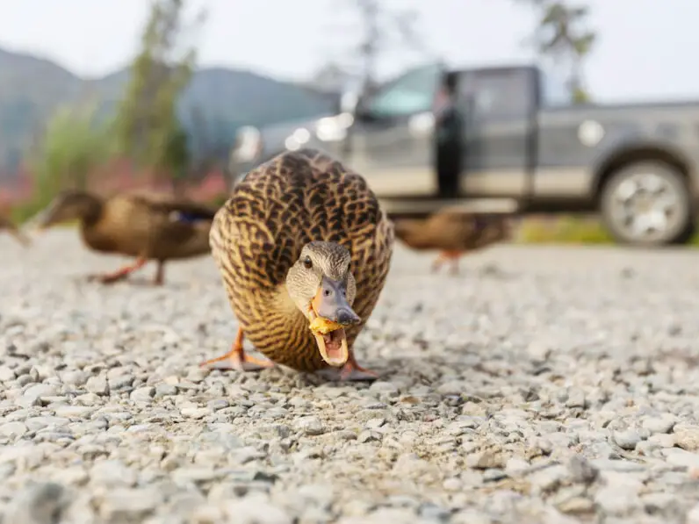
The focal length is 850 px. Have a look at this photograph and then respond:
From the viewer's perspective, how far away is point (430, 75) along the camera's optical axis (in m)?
10.3

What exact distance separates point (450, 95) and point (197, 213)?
5.51 metres

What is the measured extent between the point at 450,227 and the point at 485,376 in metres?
3.66

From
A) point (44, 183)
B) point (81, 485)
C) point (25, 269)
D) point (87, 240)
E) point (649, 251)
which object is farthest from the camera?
point (44, 183)

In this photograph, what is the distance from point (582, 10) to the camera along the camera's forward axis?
50.1ft

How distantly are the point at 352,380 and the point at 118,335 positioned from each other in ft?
4.47

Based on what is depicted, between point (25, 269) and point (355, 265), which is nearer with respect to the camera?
point (355, 265)

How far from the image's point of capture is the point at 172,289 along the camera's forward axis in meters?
5.79

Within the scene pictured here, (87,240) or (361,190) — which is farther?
(87,240)

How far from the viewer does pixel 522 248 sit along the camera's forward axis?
35.6ft

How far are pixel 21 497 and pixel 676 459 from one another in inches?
66.1

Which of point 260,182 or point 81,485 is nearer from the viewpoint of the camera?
point 81,485

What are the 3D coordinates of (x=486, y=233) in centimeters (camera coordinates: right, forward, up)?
(114, 709, 24)

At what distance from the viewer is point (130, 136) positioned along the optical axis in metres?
17.0

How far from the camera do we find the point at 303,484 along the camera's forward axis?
2035mm

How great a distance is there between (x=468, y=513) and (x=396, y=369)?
152cm

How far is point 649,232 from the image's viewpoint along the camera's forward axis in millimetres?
9860

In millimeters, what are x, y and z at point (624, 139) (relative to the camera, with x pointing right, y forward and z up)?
(3170, 9759, 1416)

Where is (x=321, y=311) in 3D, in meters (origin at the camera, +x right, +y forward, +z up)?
(-0.08, 2.34, -0.14)

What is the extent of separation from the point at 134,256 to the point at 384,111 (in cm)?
539

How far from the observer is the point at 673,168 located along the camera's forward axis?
9.78m

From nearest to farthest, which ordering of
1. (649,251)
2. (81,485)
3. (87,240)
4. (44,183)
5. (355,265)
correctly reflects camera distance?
(81,485)
(355,265)
(87,240)
(649,251)
(44,183)

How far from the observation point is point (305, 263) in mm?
2508
